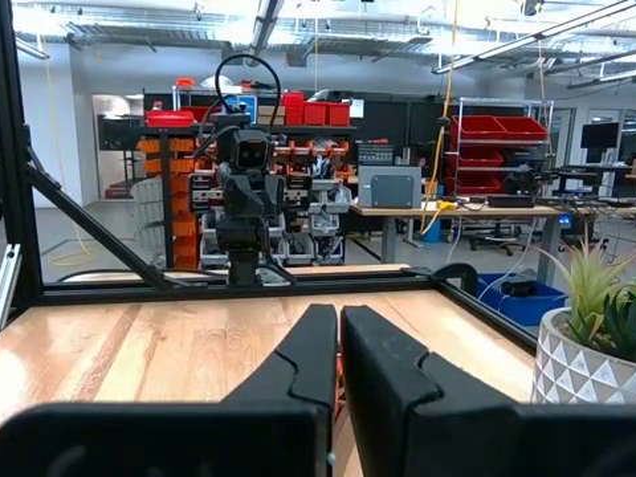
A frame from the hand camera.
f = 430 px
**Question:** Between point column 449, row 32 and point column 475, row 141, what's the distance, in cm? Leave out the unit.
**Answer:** 194.7

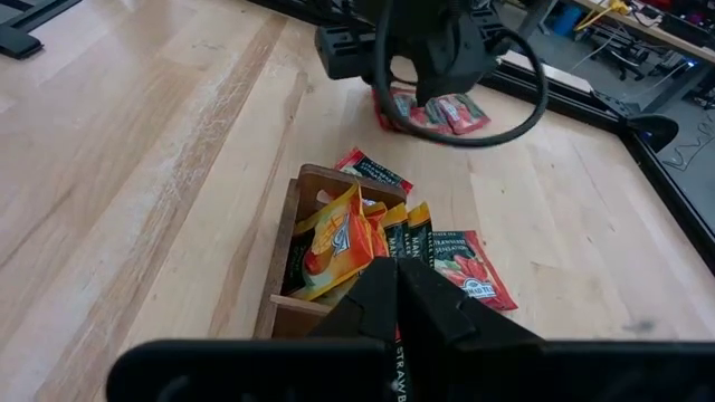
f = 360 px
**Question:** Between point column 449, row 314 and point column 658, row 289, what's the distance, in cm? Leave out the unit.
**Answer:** 40.7

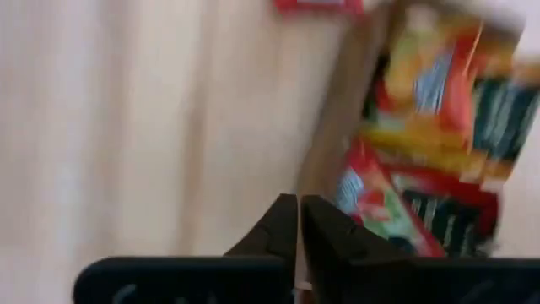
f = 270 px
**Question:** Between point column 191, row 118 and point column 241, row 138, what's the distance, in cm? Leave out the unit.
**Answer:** 3.5

